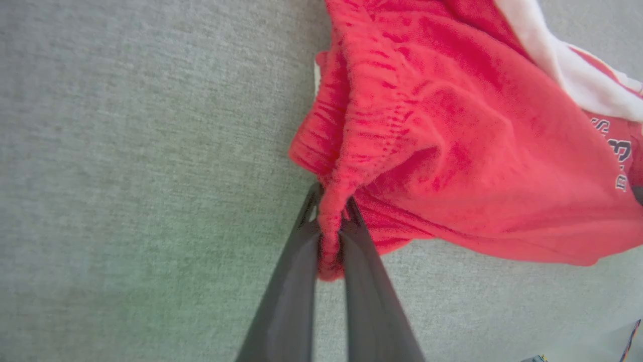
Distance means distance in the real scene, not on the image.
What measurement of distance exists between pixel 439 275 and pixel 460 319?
0.133 ft

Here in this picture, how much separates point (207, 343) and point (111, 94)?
4.13 inches

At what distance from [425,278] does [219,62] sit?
0.472 feet

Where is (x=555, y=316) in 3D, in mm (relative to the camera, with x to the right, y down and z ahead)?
(187, 114, 182)

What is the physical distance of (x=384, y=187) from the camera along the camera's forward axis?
10.5 centimetres

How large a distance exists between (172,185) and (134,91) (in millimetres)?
35

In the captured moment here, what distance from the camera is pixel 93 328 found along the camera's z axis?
3.49 inches

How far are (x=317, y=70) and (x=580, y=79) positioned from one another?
0.153 m

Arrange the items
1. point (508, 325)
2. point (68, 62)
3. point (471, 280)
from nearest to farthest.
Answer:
point (68, 62) < point (471, 280) < point (508, 325)

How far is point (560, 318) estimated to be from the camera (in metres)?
0.185

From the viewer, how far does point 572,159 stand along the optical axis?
128 mm

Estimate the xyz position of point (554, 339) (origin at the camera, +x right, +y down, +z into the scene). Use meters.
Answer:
(0.194, 0.139, 0.188)

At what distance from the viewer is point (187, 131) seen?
89mm

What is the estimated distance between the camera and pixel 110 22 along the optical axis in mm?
79

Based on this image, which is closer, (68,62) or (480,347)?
(68,62)

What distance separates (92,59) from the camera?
0.256 feet

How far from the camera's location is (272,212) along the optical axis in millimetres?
102

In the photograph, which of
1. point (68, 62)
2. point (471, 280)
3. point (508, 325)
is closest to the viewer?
point (68, 62)

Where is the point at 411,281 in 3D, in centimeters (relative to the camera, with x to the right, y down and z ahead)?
(4.9, 5.8, 13.0)

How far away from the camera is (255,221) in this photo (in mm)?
101

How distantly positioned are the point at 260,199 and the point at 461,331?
0.503 feet

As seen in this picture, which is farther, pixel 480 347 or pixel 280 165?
pixel 480 347

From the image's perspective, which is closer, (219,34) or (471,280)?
(219,34)
